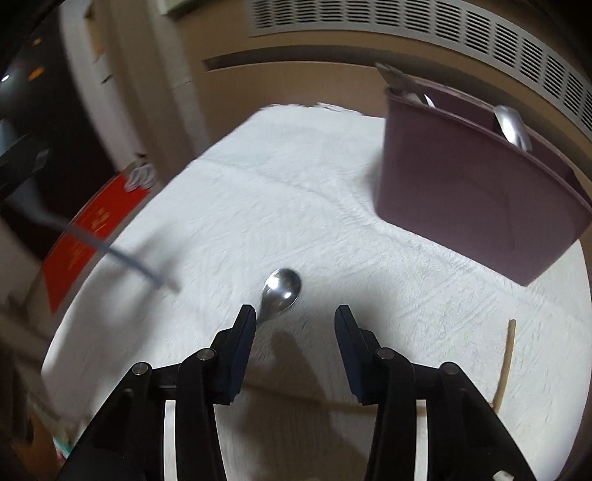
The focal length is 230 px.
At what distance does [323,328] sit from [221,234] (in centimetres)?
11.5

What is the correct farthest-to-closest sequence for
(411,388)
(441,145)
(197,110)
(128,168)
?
(128,168)
(197,110)
(441,145)
(411,388)

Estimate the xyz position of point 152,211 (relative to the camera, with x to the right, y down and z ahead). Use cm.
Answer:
(-16.3, -4.7, 22.4)

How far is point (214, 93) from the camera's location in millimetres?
385

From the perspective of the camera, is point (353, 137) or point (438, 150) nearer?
point (438, 150)

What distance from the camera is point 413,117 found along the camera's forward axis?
10.1 cm

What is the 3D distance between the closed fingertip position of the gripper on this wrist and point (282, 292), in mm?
26

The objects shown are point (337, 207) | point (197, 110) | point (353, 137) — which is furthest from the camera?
point (197, 110)

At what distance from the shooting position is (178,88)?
0.360 metres

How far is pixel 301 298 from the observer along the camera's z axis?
0.495 ft

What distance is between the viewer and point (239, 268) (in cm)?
16.9

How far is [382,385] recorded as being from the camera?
62mm

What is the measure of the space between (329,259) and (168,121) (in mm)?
475

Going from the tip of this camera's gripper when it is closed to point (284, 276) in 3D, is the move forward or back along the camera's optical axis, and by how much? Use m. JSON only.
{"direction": "forward", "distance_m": 0.027}

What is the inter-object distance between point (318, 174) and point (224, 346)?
0.187 m

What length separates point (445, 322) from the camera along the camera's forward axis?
0.127 m

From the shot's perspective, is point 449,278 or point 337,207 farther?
point 337,207

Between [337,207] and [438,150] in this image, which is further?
[337,207]

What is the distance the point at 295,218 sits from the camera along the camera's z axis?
0.190 meters

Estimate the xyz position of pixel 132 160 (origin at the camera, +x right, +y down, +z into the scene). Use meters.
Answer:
(-1.292, -0.729, 1.366)

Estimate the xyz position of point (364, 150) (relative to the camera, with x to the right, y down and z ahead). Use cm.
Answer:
(8.1, -11.8, 23.9)

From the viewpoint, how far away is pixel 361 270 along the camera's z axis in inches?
6.18

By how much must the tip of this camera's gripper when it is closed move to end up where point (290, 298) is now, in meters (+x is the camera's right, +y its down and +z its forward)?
(-0.004, -0.006, 0.021)

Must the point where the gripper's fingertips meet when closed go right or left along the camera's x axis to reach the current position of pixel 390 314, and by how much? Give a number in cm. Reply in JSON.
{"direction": "right", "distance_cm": 6.2}

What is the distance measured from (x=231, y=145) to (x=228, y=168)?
0.190ft

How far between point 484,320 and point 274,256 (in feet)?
0.565

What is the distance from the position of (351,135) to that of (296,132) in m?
0.072
